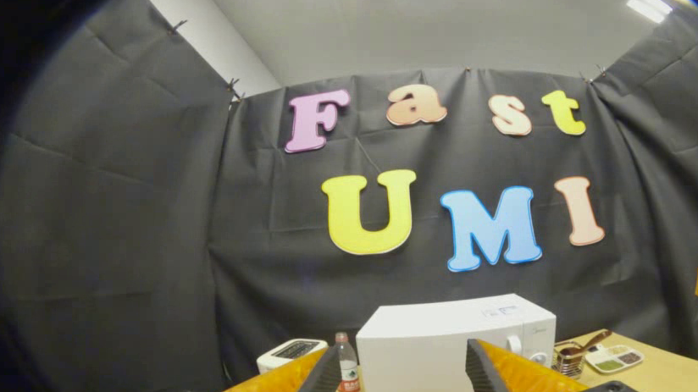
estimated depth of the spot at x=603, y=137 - 85.8 cm
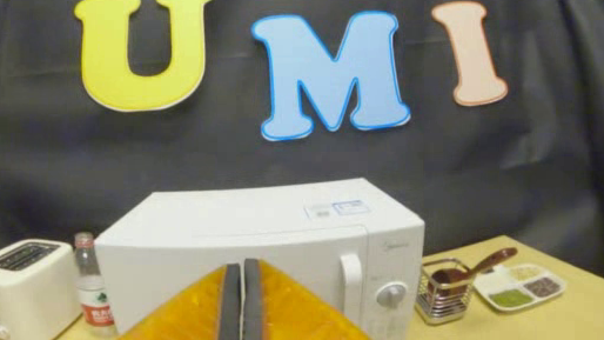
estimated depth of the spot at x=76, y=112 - 73.5 cm
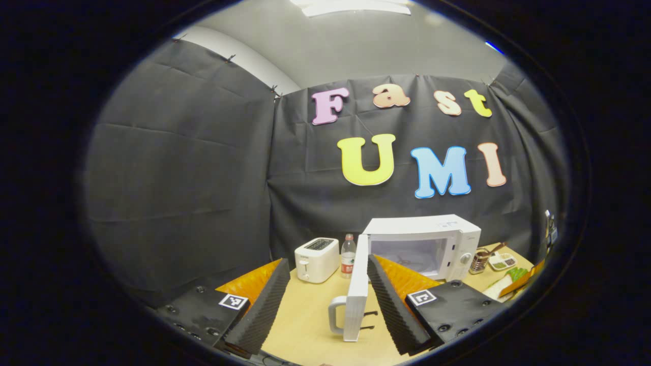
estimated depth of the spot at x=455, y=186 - 70.9 cm
